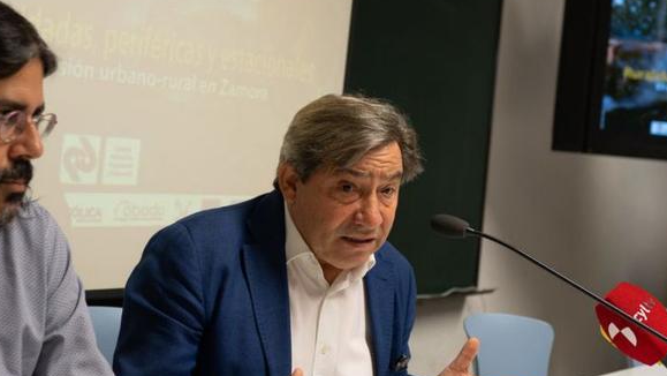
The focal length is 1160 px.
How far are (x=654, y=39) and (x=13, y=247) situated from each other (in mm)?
4208

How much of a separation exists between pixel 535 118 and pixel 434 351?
1.35 m

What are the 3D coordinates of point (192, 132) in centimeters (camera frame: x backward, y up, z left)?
(-349, 17, 42)

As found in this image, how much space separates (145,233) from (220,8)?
719 mm

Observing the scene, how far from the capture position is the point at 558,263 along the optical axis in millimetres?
6023

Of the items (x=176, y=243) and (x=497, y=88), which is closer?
(x=176, y=243)

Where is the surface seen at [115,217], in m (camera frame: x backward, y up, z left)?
(-3.27, -0.08, 0.62)

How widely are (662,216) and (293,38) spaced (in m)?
4.08

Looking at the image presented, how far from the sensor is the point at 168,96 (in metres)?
3.38

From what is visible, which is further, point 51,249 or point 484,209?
point 484,209

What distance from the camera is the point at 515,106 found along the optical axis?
550 cm

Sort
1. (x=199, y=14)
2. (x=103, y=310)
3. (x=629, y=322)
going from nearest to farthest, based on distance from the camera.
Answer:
(x=629, y=322), (x=103, y=310), (x=199, y=14)

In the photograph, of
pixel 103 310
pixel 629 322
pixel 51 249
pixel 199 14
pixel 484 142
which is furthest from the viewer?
pixel 484 142

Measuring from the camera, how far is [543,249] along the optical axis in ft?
19.1

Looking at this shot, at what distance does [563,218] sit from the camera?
6012 mm

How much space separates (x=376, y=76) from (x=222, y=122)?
3.25 ft

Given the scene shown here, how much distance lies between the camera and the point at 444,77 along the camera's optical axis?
4.83 metres

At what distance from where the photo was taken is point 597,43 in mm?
5274

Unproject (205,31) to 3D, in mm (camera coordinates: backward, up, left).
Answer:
(-3455, 467, 382)

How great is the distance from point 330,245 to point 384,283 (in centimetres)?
23

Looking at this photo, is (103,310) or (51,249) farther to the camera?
(103,310)

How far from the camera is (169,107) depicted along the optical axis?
3386 mm

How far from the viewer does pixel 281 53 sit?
12.4ft
